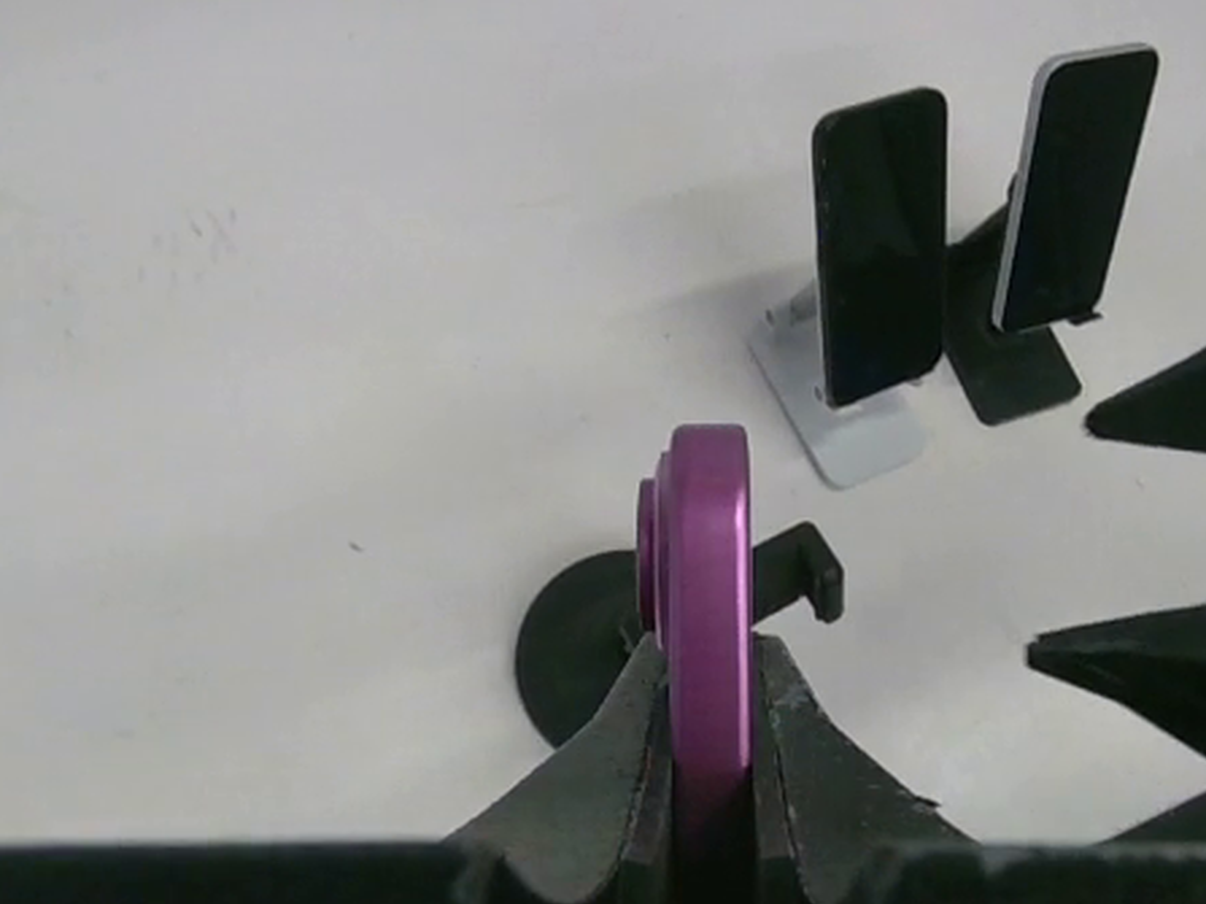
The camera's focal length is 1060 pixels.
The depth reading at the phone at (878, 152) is 19 inches.
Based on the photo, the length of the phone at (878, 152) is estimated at 6 inches.
